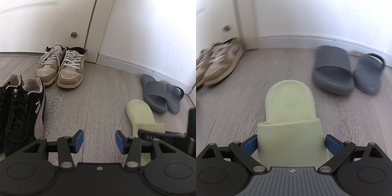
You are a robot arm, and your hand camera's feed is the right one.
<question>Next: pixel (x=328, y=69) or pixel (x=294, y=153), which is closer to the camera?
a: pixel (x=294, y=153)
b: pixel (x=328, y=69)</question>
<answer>a</answer>
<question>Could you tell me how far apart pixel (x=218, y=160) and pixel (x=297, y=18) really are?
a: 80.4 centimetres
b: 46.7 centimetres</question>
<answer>b</answer>
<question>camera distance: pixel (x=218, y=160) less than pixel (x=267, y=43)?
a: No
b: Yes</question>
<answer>b</answer>
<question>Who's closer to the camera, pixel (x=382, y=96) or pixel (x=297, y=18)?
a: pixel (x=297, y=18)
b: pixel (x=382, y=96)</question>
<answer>b</answer>
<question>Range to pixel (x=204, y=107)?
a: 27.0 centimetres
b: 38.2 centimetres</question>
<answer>a</answer>
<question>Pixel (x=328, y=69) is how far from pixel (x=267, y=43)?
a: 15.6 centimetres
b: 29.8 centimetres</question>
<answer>b</answer>
